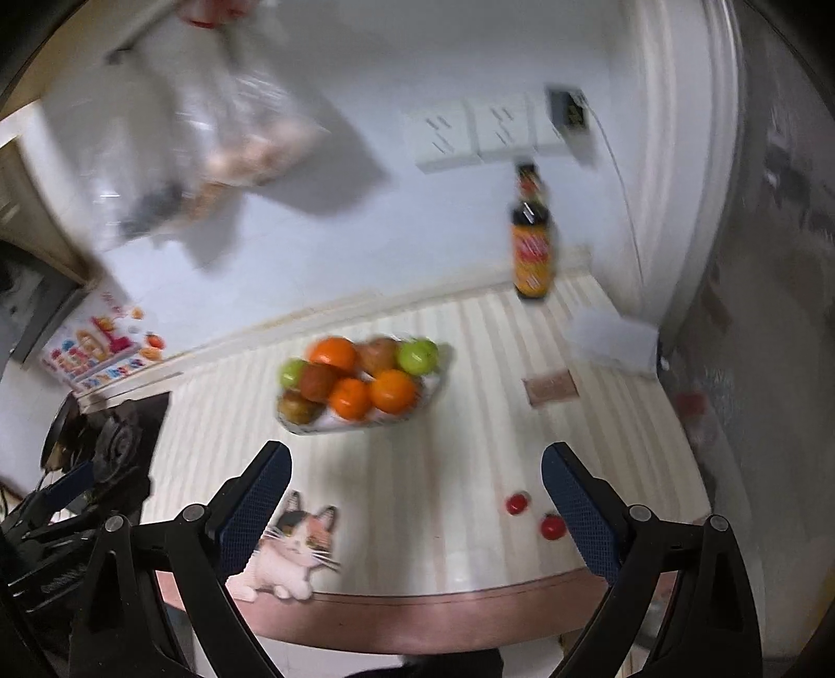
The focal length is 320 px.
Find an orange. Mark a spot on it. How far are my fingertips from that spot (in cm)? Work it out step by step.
Where the fingertips would meet: pixel (418, 443), depth ≈ 12.9 cm
Orange: pixel (392, 389), depth ≈ 42.1 cm
Forward = object depth − fingertip depth = 42.1 − 12.9 = 29.2 cm
Right of the fingertips ≈ -3.2 cm
Down from the fingertips ≈ 1.0 cm
Total distance = √(forward² + right² + down²) = √(29.2² + (-3.2)² + 1.0²) = 29.4 cm
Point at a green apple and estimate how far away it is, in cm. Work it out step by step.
Location: (416, 356)
Edges: (397, 357), (438, 357)
Size in the image = 438 − 397 = 41 px
Real size ≈ 5.6 cm
Depth = focal length × real size ÷ size in the image = 320 × 5.6 ÷ 41 = 43.7 cm
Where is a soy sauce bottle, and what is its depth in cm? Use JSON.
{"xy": [532, 217], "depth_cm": 41.1}
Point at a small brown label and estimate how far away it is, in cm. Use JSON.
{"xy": [558, 387], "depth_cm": 42.3}
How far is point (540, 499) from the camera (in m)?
0.335
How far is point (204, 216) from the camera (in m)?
0.403
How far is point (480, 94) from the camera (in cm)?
31.5
